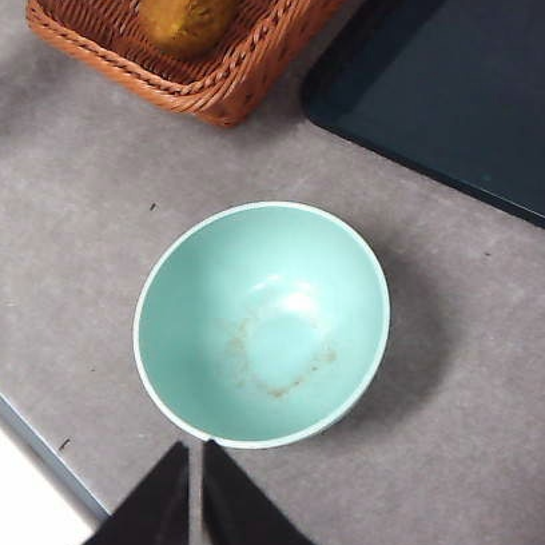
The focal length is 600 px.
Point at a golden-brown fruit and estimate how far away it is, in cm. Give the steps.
Position in the image: (186, 18)
Opposite edges: (140, 28), (227, 28)
Size in the image = 227 − 140 = 87 px
Actual size ≈ 5.7 cm
Depth = focal length × actual size / size in the image = 600 × 5.7 / 87 = 39.3 cm
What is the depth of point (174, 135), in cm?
40.3
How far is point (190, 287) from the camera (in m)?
0.32
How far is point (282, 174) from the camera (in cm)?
36.2
